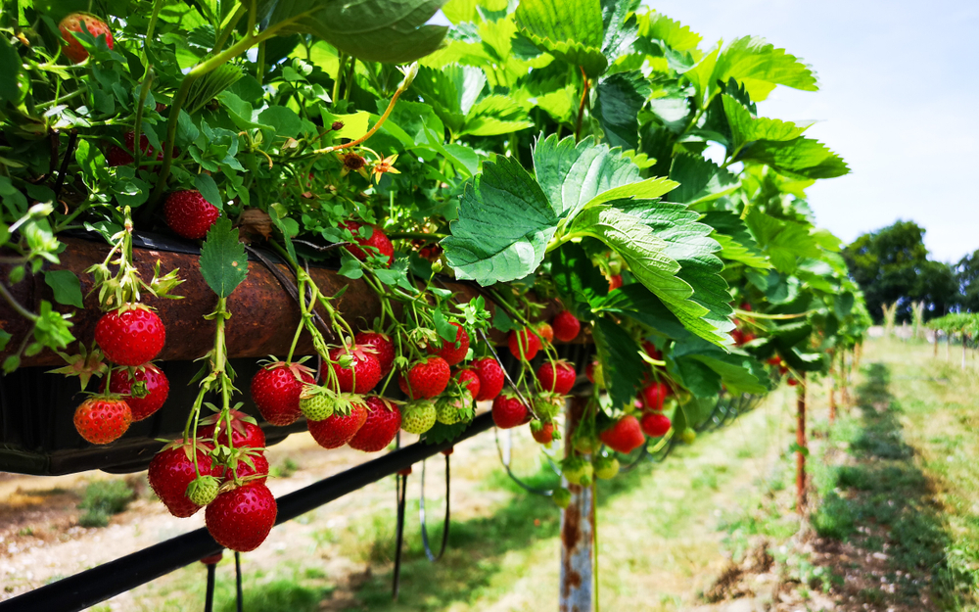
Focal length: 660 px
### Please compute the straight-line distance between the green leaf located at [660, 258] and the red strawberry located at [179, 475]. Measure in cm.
Close to 25.5 cm.

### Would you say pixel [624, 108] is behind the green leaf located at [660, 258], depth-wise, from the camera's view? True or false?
true

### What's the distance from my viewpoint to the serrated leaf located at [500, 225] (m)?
It's 0.399 m away.

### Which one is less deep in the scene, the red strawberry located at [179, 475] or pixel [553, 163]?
The red strawberry located at [179, 475] is the nearer one.

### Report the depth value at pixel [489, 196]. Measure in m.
It's roughly 0.404 m from the lens.

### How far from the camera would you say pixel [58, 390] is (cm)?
The camera is 29.7 cm from pixel [58, 390].

